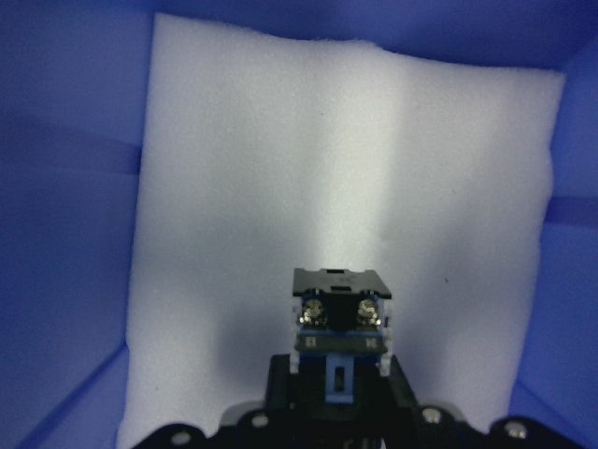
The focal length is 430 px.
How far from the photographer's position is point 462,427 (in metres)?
0.112

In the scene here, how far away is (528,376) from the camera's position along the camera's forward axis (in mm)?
184

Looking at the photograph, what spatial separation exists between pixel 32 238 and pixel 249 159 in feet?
0.278

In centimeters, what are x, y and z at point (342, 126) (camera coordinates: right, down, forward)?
(1.7, -4.1, 17.7)

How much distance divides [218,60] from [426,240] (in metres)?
0.113

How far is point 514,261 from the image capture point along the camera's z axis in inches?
7.27

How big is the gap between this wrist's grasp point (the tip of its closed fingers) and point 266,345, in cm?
3.7

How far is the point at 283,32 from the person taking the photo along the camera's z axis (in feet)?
0.570

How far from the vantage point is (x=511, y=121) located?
180 millimetres

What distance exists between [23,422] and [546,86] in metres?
0.221

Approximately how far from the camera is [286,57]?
0.174 meters

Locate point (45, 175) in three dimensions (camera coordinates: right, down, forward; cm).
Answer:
(-7.1, -1.4, 12.0)

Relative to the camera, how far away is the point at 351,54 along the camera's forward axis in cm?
17.4

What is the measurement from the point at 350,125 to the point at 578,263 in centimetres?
10.2

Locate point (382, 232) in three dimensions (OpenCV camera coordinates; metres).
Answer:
(0.035, 0.003, 0.182)

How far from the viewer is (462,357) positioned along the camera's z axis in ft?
0.618

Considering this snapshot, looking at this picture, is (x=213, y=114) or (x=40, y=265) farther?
(x=213, y=114)

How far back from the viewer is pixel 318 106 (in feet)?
0.577

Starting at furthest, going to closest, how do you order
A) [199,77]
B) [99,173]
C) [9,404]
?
[199,77] > [99,173] > [9,404]

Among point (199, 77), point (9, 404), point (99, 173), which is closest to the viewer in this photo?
point (9, 404)

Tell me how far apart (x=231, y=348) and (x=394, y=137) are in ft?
0.367

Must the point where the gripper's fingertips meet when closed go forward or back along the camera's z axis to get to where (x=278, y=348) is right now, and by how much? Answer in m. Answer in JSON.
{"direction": "forward", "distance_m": 0.025}

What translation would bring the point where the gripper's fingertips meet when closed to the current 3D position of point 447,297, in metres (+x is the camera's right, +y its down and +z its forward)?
(0.051, -0.027, 0.025)

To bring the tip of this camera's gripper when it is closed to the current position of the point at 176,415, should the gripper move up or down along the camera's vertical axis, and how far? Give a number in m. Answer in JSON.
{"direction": "down", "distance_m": 0.024}

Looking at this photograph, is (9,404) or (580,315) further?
(580,315)

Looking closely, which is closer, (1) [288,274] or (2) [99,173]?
(2) [99,173]
